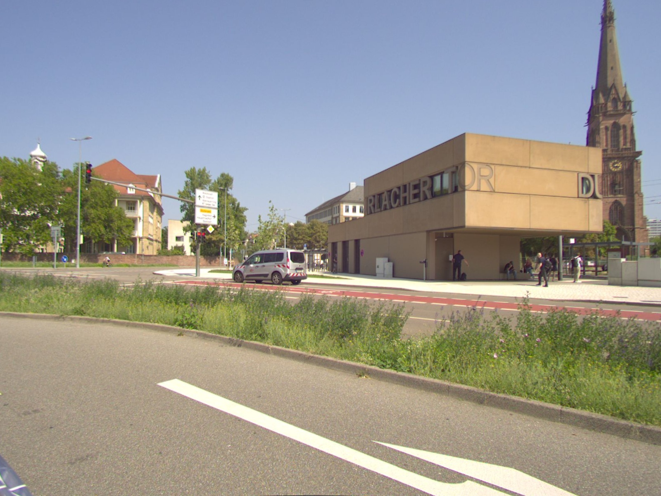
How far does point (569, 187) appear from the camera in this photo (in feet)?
76.5

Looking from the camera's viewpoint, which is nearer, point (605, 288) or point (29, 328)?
point (29, 328)

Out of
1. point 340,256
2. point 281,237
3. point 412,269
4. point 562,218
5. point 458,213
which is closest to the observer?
point 458,213

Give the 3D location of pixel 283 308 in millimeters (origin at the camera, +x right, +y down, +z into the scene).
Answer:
(-974, 1217, 8493)

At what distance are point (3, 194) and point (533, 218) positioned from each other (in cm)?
8188

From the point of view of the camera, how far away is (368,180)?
32583 millimetres

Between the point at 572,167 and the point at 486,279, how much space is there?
7635 mm

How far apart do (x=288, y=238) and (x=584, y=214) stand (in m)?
19.8

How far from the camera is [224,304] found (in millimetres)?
8584

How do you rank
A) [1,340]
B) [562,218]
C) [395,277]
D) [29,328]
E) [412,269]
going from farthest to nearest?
[395,277], [412,269], [562,218], [29,328], [1,340]

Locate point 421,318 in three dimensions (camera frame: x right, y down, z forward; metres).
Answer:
(2.28, 1.71, 10.46)

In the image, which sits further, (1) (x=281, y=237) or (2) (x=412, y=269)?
(1) (x=281, y=237)

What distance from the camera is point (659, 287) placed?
2092 cm

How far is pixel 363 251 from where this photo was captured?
33.1 metres

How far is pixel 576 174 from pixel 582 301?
11142 mm

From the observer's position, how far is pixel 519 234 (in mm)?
24380

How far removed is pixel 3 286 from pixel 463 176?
19836 millimetres

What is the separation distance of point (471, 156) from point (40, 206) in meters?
76.3

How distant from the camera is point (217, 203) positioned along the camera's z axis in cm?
2973

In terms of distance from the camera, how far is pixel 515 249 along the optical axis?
26974 millimetres

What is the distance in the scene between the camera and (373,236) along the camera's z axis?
31.5 m

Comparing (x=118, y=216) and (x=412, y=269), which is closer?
(x=412, y=269)

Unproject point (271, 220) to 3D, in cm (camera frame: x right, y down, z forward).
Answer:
(-475, -211, 3275)
